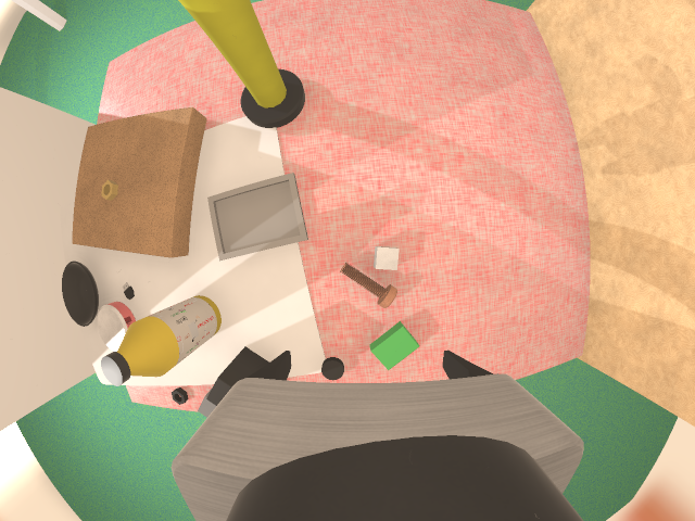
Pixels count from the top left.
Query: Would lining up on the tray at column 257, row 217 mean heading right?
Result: nope
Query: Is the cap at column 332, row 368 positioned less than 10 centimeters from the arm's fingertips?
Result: nope
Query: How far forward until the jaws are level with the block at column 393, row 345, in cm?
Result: About 21.2 centimeters.
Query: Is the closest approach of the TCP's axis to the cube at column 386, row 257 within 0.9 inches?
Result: nope
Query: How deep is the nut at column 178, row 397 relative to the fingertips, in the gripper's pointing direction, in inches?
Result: 8.9 inches from the fingertips.
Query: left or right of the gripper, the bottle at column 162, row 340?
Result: Looks like left.
